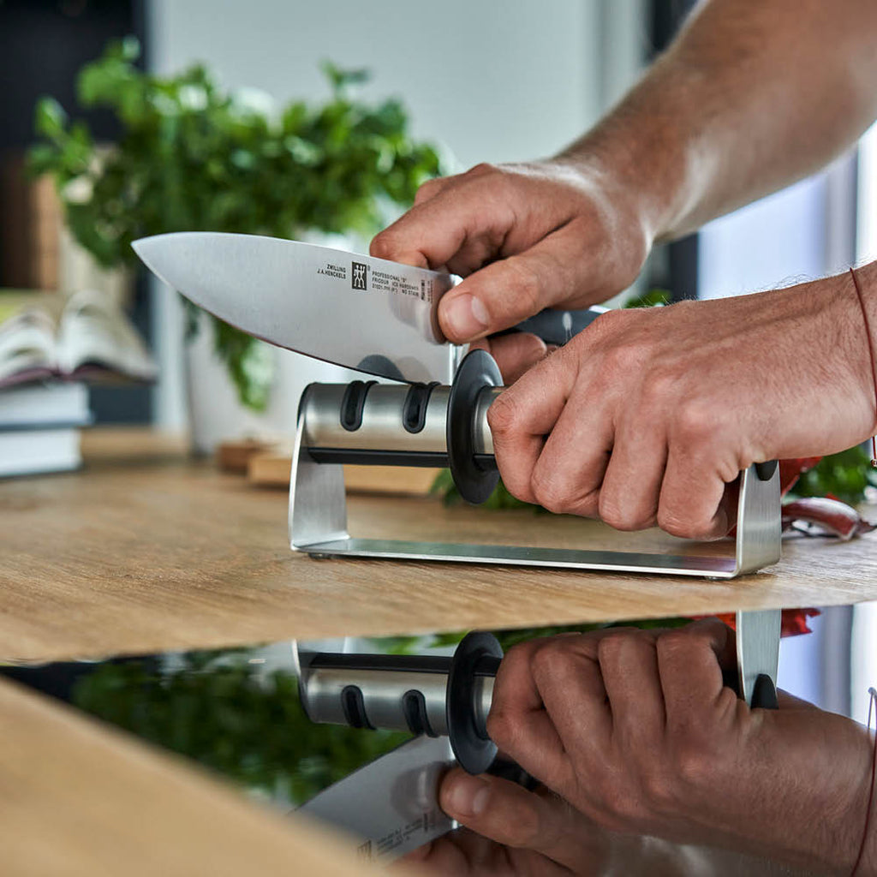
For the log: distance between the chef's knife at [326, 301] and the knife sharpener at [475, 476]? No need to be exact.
roughly 0.10 metres
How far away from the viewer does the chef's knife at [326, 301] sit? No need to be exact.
roughly 0.72 metres
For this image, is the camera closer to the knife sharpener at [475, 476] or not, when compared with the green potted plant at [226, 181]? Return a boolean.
true
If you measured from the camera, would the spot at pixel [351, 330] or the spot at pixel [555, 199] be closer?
the spot at pixel [351, 330]
